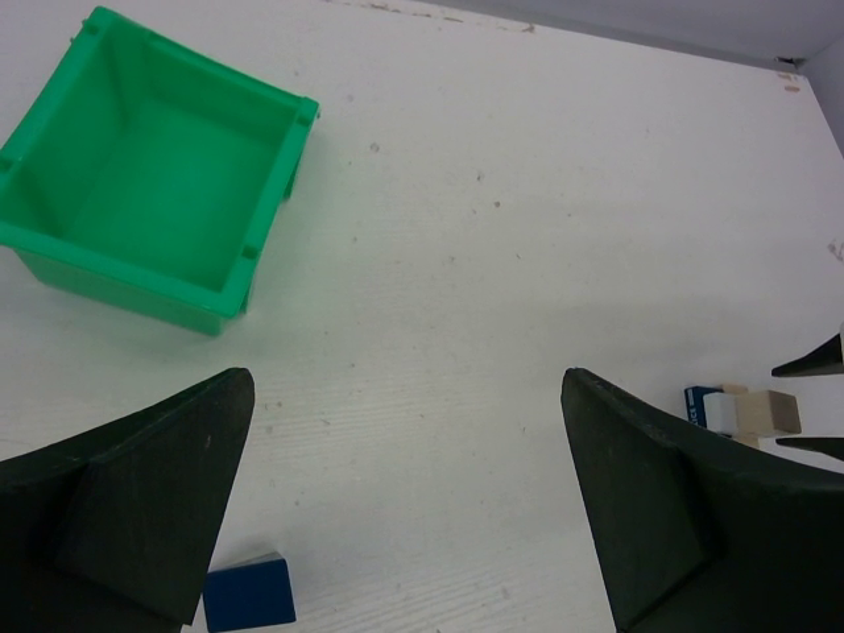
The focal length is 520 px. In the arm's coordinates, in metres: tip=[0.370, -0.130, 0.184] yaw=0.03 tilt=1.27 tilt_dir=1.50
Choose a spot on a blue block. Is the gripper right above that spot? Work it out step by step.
Blue block: pixel (247, 596)
Going straight down, the gripper lands at: (312, 479)
Error right in the picture ≈ -0.030 m
Error up in the picture ≈ -0.061 m
Picture right, in the arm's axes = (cos(yaw), sin(yaw)) = (cos(0.03), sin(0.03)) = (1.000, 0.030)
Picture up, in the arm's axes = (-sin(yaw), cos(yaw)) = (-0.030, 1.000)
Move = error right · picture right + error up · picture up = -0.030 · (1.000, 0.030) + (-0.061) · (-0.030, 1.000) = (-0.028, -0.062) m
Goal = tip + move = (0.370, -0.130) + (-0.028, -0.062) = (0.342, -0.192) m
Distance to move = √((-0.028)² + (-0.062)²) = 0.068 m
Lined up (within 0.02 m)? 0.068 ≥ 0.02, so no
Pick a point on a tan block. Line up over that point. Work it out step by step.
Tan block: pixel (766, 414)
Going straight down, the gripper lands at: (312, 479)
Error right in the picture ≈ 0.326 m
Error up in the picture ≈ 0.052 m
Picture right, in the arm's axes = (cos(yaw), sin(yaw)) = (cos(0.03), sin(0.03)) = (1.000, 0.030)
Picture up, in the arm's axes = (-sin(yaw), cos(yaw)) = (-0.030, 1.000)
Move = error right · picture right + error up · picture up = 0.326 · (1.000, 0.030) + 0.052 · (-0.030, 1.000) = (0.324, 0.062) m
Goal = tip + move = (0.370, -0.130) + (0.324, 0.062) = (0.694, -0.068) m
Distance to move = √(0.324² + 0.062²) = 0.330 m
Lined up before moving (within 0.02 m)? 0.330 ≥ 0.02, so no
